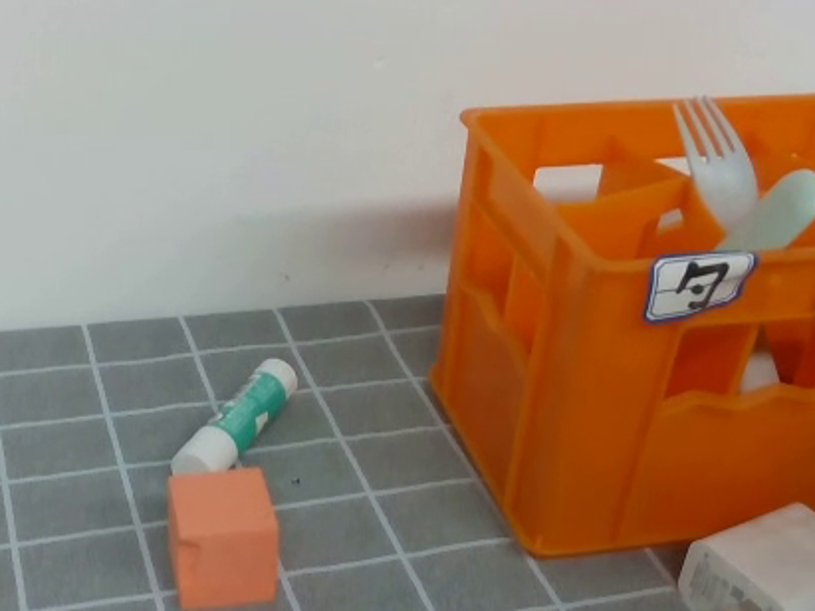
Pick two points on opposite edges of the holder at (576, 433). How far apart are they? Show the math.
Real span ≈ 18.0 cm
Edges: (672, 102), (672, 542)
Apparent span = 542 − 102 = 440 px
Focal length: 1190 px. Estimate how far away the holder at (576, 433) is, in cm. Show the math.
Distance = focal length × real span / apparent span = 1190 × 18.0 / 440 = 48.7 cm
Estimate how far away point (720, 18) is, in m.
0.582
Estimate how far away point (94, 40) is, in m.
0.523
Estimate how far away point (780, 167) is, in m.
0.513
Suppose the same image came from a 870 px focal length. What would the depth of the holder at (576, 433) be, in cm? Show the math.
Distance = focal length × real span / apparent span = 870 × 18.0 / 440 = 35.6 cm
